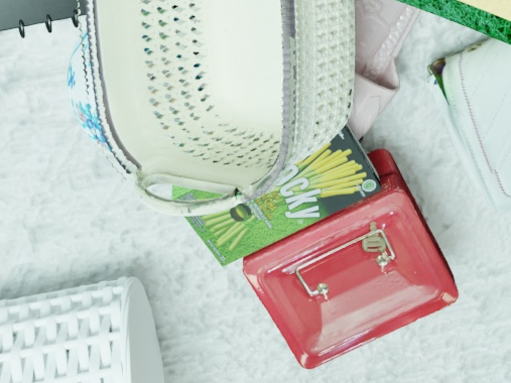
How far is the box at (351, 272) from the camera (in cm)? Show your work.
Endpoints: (262, 303), (425, 218)
True size ≈ 16.2 cm
Size in the image = √((425 − 262)² + (303 − 218)²) = 184 px
Focal length ≈ 920 px
Distance = focal length × true size ÷ size in the image = 920 × 16.2 ÷ 184 = 81.0 cm
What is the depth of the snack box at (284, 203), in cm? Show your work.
Endpoints: (206, 246), (367, 154)
True size ≈ 14.9 cm
Size in the image = √((367 − 206)² + (246 − 154)²) = 185 px
Distance = focal length × true size ÷ size in the image = 920 × 14.9 ÷ 185 = 74.1 cm
